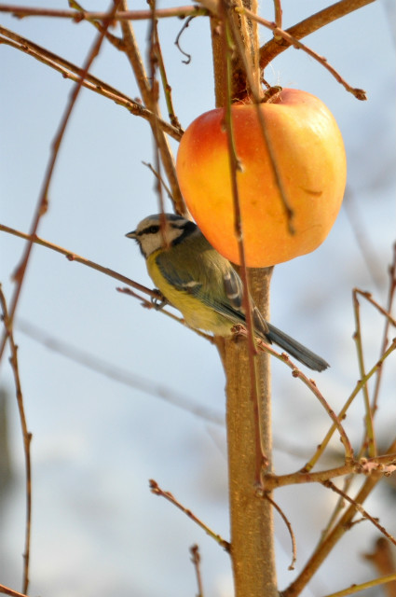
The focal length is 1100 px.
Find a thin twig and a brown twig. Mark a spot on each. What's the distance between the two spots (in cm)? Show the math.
Thin twig: pixel (264, 127), depth ≈ 43.2 cm
Brown twig: pixel (361, 368), depth ≈ 53.9 cm
Difference in the image plane ≈ 11.5 cm
Depth difference = 53.9 − 43.2 = 10.7 cm
Total distance = √(difference in the image plane² + depth difference²) = √(11.5² + 10.7²) = 15.7 cm
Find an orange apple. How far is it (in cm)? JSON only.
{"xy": [257, 180], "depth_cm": 51.5}
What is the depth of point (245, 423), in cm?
60.5
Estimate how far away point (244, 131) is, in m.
0.514
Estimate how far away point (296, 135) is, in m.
0.514
